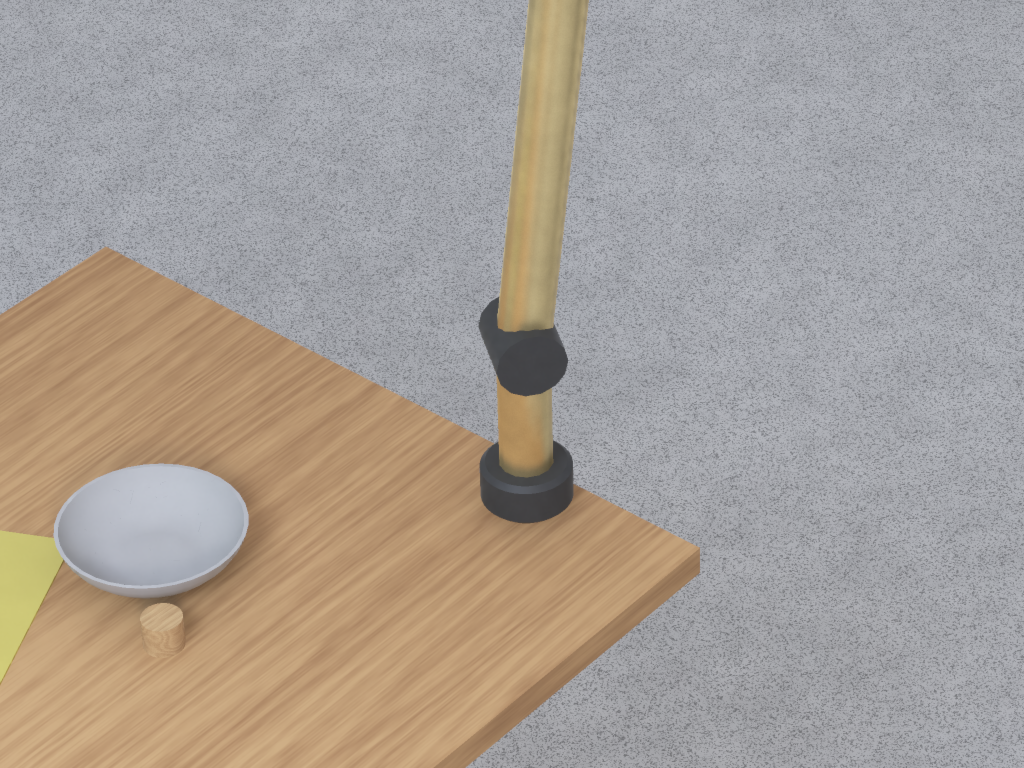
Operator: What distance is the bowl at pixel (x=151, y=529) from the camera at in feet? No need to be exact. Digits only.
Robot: 9
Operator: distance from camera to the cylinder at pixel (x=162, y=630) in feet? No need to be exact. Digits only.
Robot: 9
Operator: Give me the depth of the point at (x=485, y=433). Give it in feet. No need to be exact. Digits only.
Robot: 13
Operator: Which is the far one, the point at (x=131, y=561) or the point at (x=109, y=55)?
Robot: point at (x=109, y=55)
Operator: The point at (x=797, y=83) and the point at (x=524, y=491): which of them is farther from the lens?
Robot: point at (x=797, y=83)
